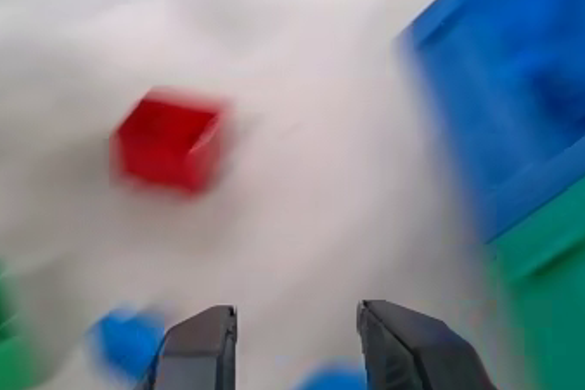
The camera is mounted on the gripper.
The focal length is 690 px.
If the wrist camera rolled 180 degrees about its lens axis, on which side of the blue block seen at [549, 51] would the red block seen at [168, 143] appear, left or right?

right

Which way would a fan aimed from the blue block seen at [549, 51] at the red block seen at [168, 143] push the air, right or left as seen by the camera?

left

